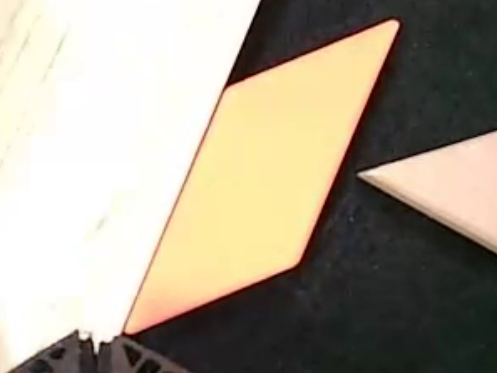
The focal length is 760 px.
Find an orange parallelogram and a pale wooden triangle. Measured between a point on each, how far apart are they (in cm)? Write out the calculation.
Orange parallelogram: at (273, 188), depth ≈ 14.0 cm
Pale wooden triangle: at (491, 194), depth ≈ 14.1 cm
Offset across the image ≈ 4.0 cm
Depth offset = 14.1 − 14.0 = 0.1 cm
Total distance = √(offset across the image² + depth offset²) = √(4.0² + 0.1²) = 4.0 cm
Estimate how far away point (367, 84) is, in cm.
13.9
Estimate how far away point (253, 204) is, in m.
0.140
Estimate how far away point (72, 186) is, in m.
0.141
